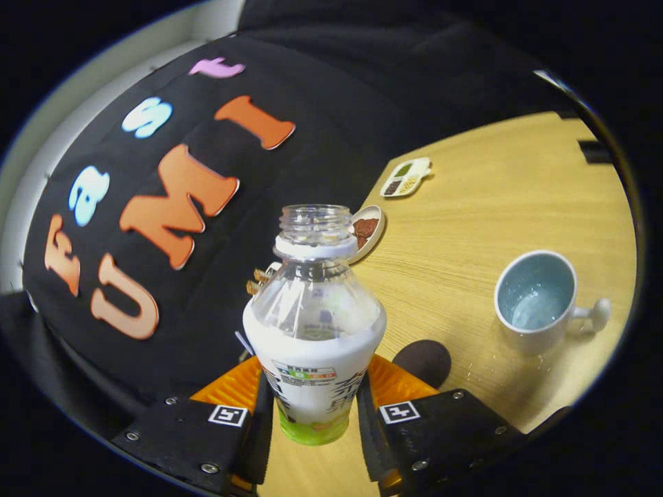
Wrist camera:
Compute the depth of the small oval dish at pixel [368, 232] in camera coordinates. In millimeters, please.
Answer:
597 millimeters.
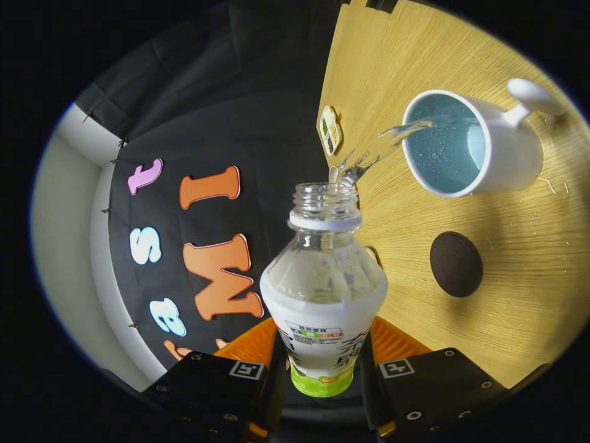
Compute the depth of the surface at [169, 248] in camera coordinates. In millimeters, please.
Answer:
812 millimeters.
